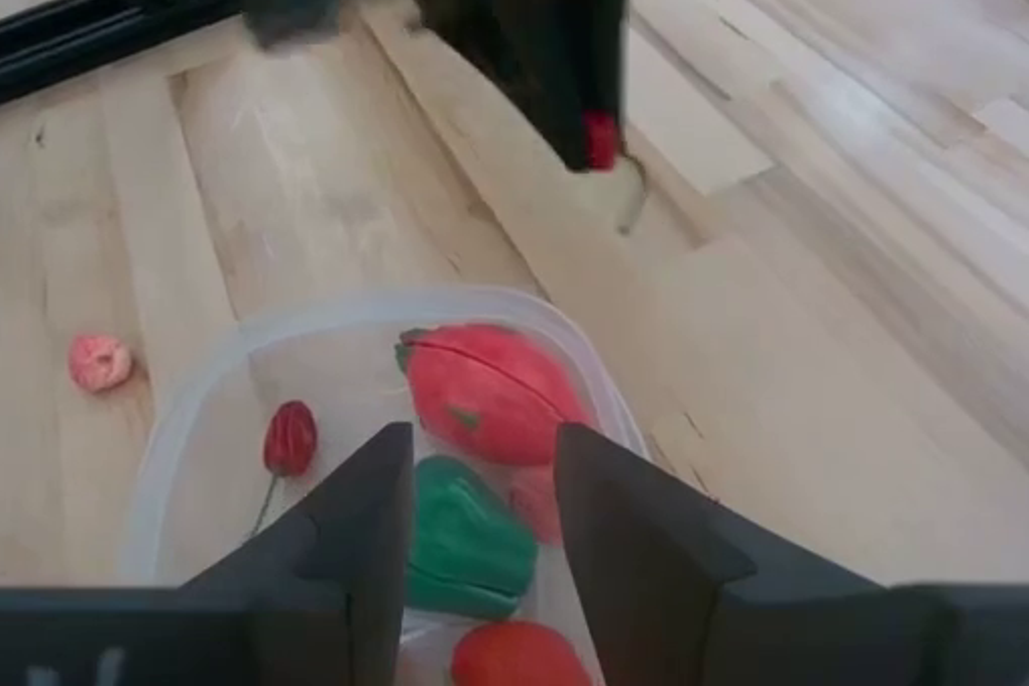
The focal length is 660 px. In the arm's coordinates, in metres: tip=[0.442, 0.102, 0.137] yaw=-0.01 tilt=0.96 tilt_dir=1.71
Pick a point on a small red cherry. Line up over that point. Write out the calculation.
Small red cherry: at (287, 438)
Where the gripper would land: (546, 609)
Gap right in the image ≈ -0.092 m
Gap up in the image ≈ 0.060 m
Image right, in the arm's axes = (cos(yaw), sin(yaw)) = (cos(-0.01), sin(-0.01)) = (1.000, -0.010)
Image up, in the arm's axes = (-sin(yaw), cos(yaw)) = (0.010, 1.000)
Move = gap right · image right + gap up · image up = -0.092 · (1.000, -0.010) + 0.060 · (0.010, 1.000) = (-0.091, 0.061) m
Goal = tip + move = (0.442, 0.102) + (-0.091, 0.061) = (0.351, 0.163) m
Length of the move = √((-0.091)² + 0.061²) = 0.110 m
Lined up already (within 0.02 m)? 0.110 ≥ 0.02, so no
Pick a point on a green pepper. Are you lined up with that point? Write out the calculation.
Green pepper: at (467, 539)
Where the gripper would land: (546, 609)
Gap right in the image ≈ -0.019 m
Gap up in the image ≈ 0.012 m
Image right, in the arm's axes = (cos(yaw), sin(yaw)) = (cos(-0.01), sin(-0.01)) = (1.000, -0.010)
Image up, in the arm's axes = (-sin(yaw), cos(yaw)) = (0.010, 1.000)
Move = gap right · image right + gap up · image up = -0.019 · (1.000, -0.010) + 0.012 · (0.010, 1.000) = (-0.019, 0.012) m
Goal = tip + move = (0.442, 0.102) + (-0.019, 0.012) = (0.423, 0.114) m
Length of the move = √((-0.019)² + 0.012²) = 0.022 m
Lined up (within 0.02 m)? 0.022 ≥ 0.02, so no
